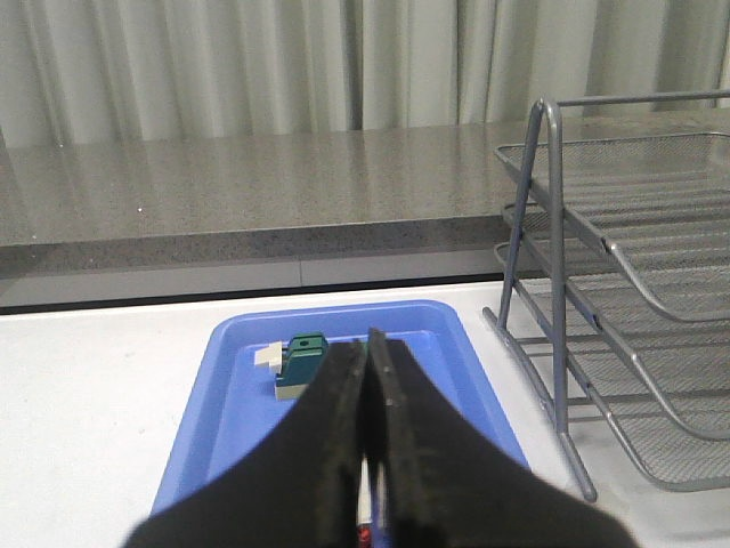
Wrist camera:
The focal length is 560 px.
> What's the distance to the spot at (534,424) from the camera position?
487 millimeters
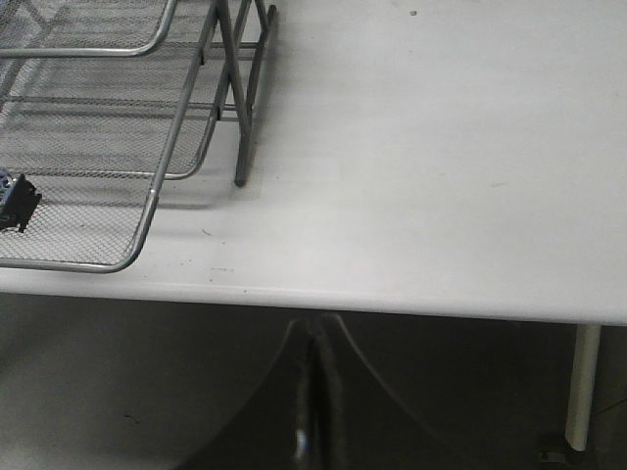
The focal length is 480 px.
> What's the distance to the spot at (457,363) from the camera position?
1035 millimeters
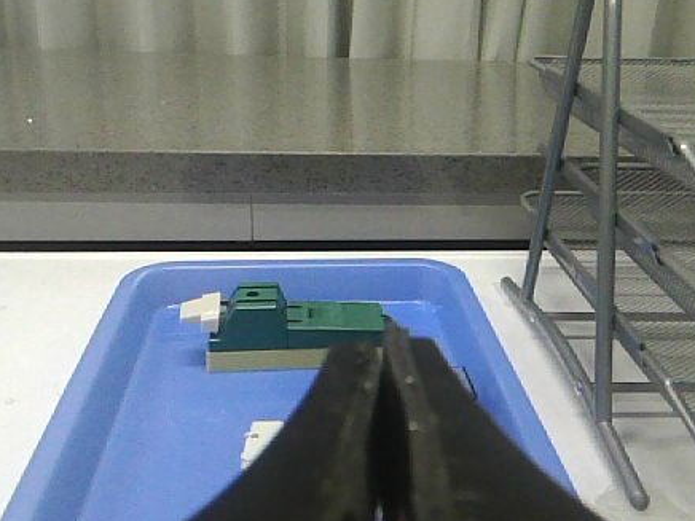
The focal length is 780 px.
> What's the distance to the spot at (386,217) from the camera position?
735 millimeters
